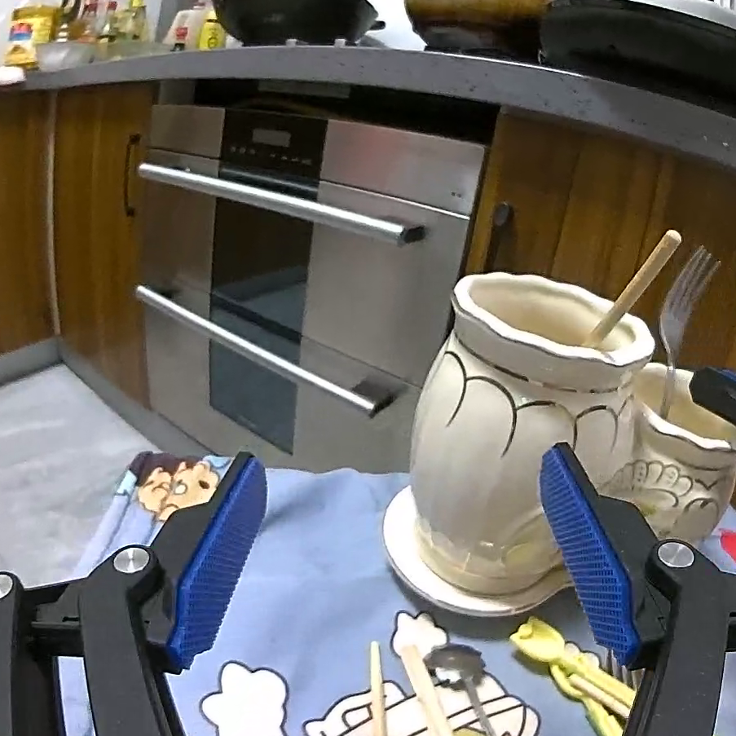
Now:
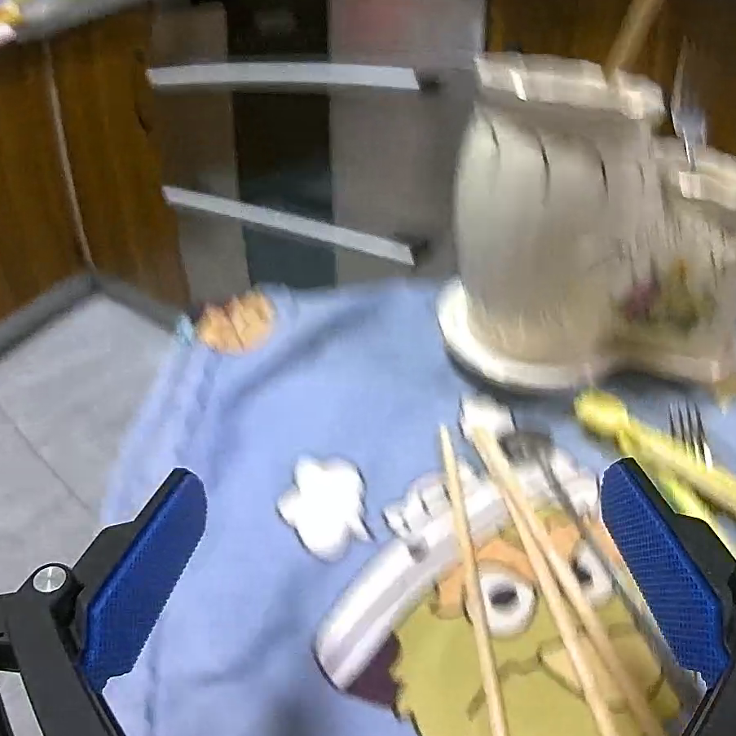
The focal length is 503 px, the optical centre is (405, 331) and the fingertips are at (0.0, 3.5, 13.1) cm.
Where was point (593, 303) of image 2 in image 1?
[543, 545]
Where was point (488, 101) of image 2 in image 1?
[463, 330]
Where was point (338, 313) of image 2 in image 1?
[282, 497]
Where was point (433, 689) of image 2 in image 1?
out of view
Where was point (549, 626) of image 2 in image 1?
out of view
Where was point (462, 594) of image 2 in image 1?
out of view
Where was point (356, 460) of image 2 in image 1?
[283, 671]
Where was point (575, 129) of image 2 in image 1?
[549, 379]
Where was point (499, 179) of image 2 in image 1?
[462, 414]
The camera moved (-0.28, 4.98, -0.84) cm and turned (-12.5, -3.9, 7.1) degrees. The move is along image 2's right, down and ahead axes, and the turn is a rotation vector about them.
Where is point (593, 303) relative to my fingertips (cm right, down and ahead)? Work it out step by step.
In image 1: (543, 545)
Lens distortion: too large to triangulate
Estimated depth: about 21.0 cm
Right of the camera: about 8.3 cm
Down from the camera: about -1.2 cm
From the fingertips = (right, down, depth) - fingertips = (8.3, -1.2, 21.0) - (0.0, 3.5, 13.1) = (8.3, -4.7, 7.9) cm
Between the fingers? no
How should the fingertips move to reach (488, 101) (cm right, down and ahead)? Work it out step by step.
In image 1: (463, 330)
Lens distortion: too large to triangulate
Estimated depth: about 18.8 cm
Right of the camera: about 3.4 cm
Down from the camera: about -9.4 cm
From the fingertips = (right, down, depth) - fingertips = (3.4, -9.4, 18.8) - (0.0, 3.5, 13.1) = (3.4, -12.9, 5.7) cm
Between the fingers? no
